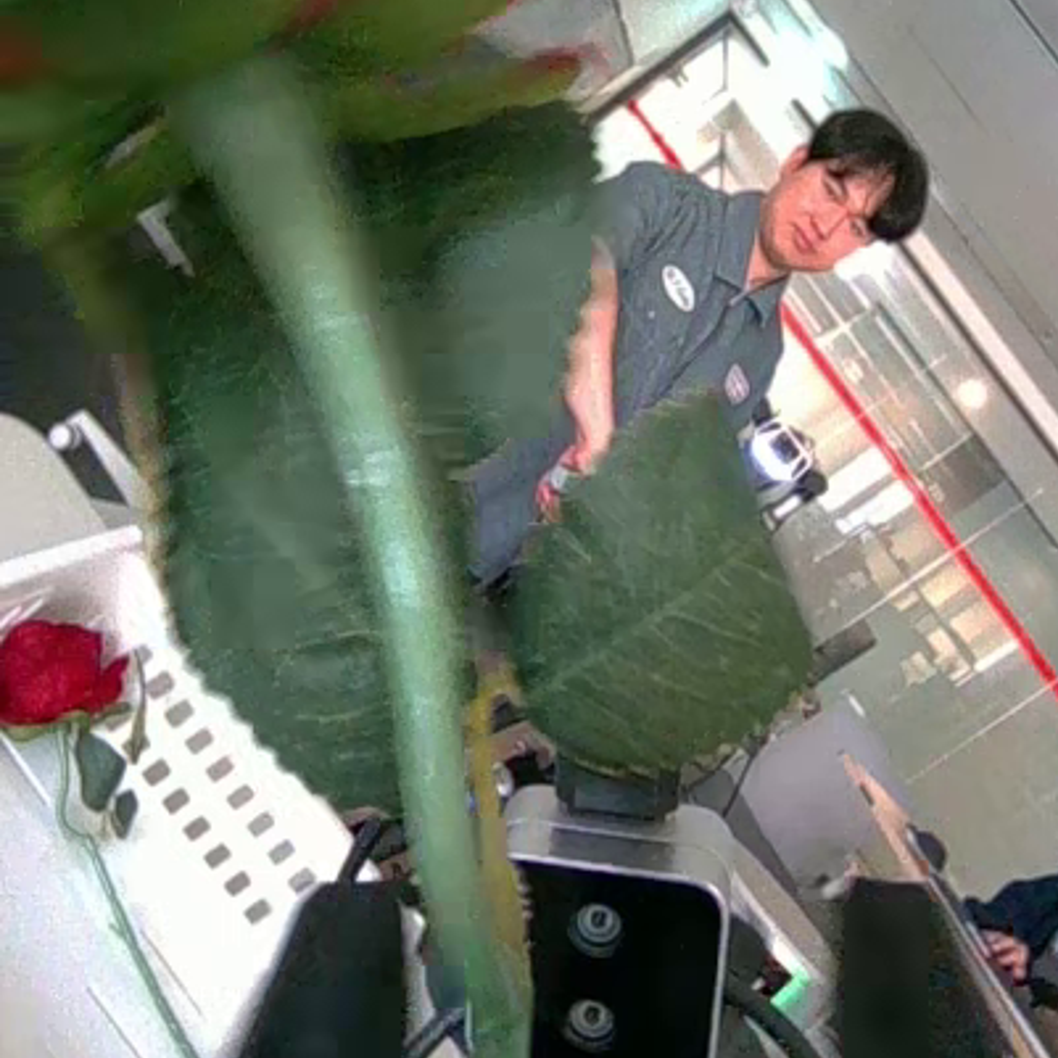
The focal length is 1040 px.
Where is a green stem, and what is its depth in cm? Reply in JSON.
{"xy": [125, 932], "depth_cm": 66.1}
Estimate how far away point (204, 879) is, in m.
0.745
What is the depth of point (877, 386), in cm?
571.1
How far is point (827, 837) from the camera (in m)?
3.619
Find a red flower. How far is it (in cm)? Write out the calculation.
Pixel: (38, 668)
Edge pixels: (64, 626), (64, 716)
Size in pixels = 716 - 626 = 90 px
Physical size ≈ 5.8 cm
Depth = focal length * physical size / size in pixels = 1040 * 5.8 / 90 = 67.0 cm
